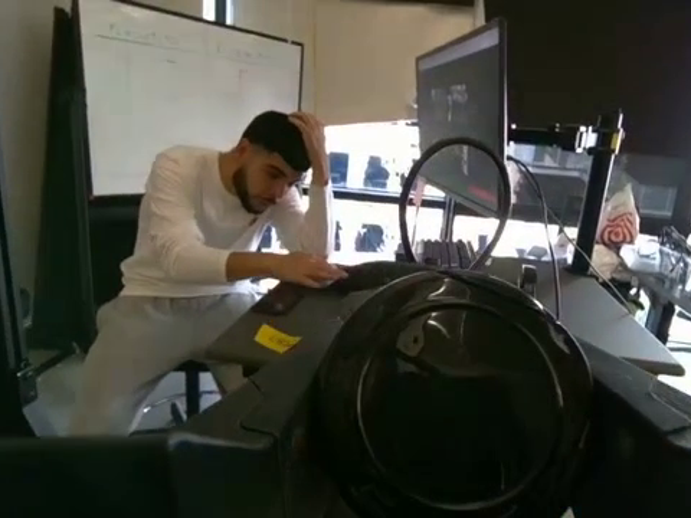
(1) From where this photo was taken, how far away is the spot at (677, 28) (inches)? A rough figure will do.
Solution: It's roughly 103in from the lens.
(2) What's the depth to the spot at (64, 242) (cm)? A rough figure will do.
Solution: 218cm.
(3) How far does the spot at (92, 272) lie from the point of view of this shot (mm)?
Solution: About 2204mm from the camera.
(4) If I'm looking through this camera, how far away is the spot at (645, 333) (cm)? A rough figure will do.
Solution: Estimated at 81cm.
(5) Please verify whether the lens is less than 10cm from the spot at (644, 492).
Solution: yes
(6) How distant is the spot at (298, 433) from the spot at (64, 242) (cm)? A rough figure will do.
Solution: Somewhere around 244cm.
